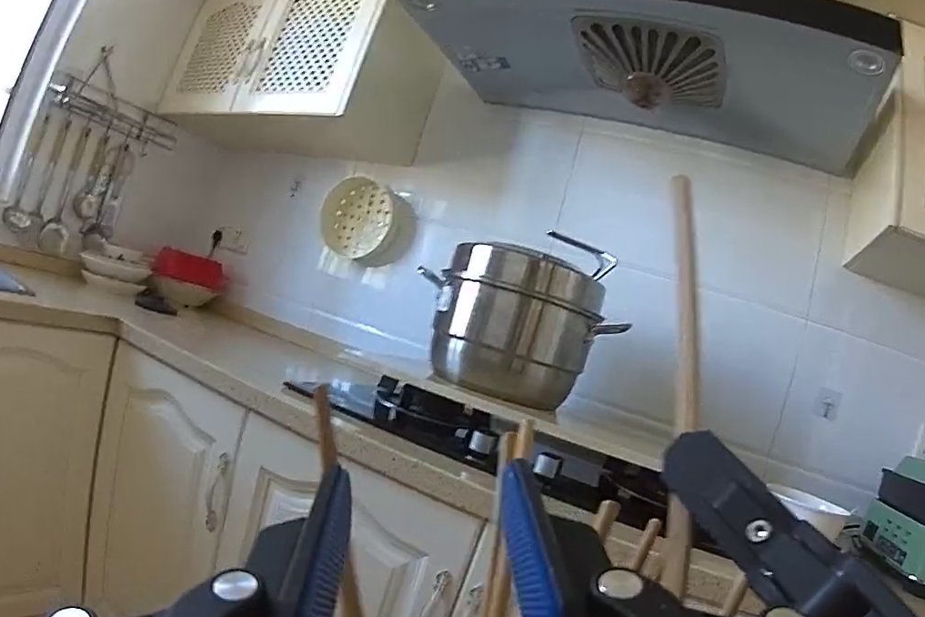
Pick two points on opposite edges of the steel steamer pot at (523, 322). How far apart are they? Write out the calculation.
Physical size: about 33.4 cm
Edges: (432, 323), (624, 331)
Size in the image = sqrt((624 - 432)^2 + (331 - 323)^2) = 192 px
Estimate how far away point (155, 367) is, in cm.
95.2
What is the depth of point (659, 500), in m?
0.773
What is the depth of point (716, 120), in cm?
101.4
